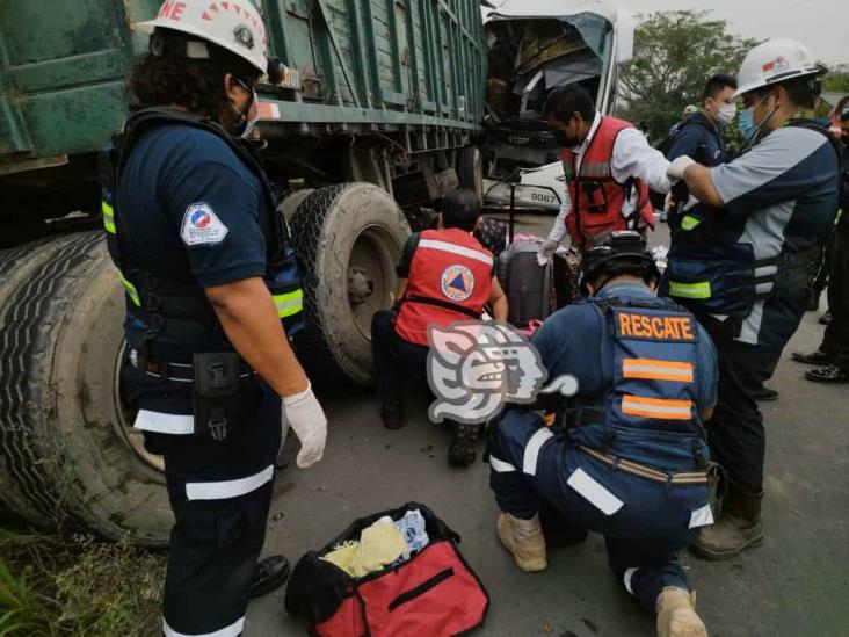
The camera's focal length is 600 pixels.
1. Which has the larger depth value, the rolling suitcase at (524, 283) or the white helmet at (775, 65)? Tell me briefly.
The rolling suitcase.
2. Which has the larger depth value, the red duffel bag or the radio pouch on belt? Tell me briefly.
The red duffel bag.
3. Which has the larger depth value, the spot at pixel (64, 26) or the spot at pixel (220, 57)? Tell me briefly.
The spot at pixel (64, 26).
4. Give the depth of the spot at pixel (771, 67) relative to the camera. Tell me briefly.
187 cm.
